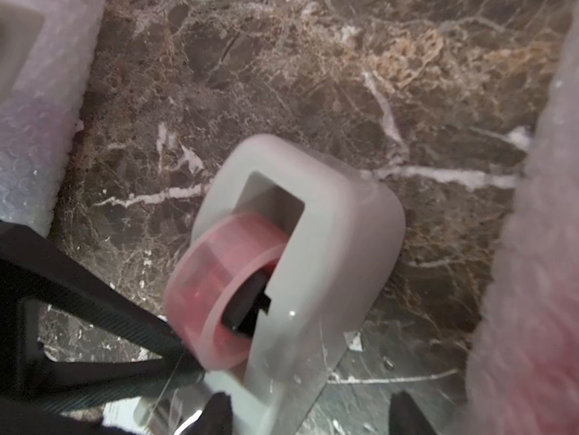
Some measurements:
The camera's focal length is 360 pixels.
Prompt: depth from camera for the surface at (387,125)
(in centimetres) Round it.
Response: 14 cm.

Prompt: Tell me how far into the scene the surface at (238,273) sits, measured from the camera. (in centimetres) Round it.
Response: 10 cm.

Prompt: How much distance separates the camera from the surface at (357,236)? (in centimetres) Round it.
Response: 10 cm.

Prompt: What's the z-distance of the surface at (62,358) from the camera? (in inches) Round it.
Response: 9 in.

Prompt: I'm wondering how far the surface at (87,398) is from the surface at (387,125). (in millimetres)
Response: 145 mm.

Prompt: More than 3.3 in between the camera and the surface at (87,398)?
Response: Yes.

